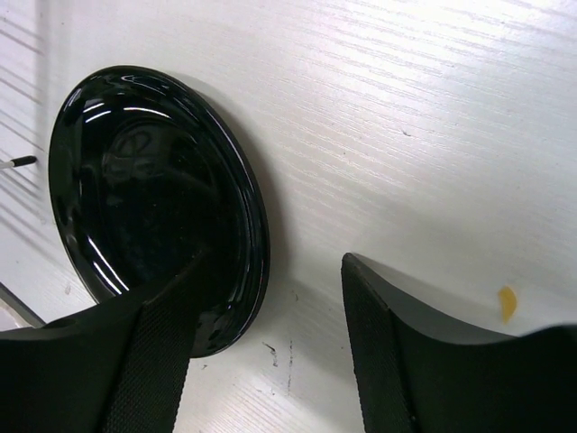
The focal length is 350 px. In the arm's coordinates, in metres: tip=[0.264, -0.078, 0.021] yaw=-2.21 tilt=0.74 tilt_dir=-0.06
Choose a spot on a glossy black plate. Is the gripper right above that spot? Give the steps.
Glossy black plate: pixel (153, 198)
Where the gripper would land: (290, 249)
Error right in the picture ≈ -0.075 m
Error up in the picture ≈ 0.018 m
Picture right, in the arm's axes = (cos(yaw), sin(yaw)) = (cos(-2.21), sin(-2.21)) = (-0.597, -0.803)
Picture up, in the arm's axes = (-sin(yaw), cos(yaw)) = (0.803, -0.597)
Move = error right × picture right + error up × picture up = -0.075 × (-0.597, -0.803) + 0.018 × (0.803, -0.597) = (0.059, 0.049) m
Target = tip + move = (0.264, -0.078) + (0.059, 0.049) = (0.323, -0.029) m
Distance to move = √(0.059² + 0.049²) = 0.077 m
Lined up (within 0.02 m)? 0.077 ≥ 0.02, so no
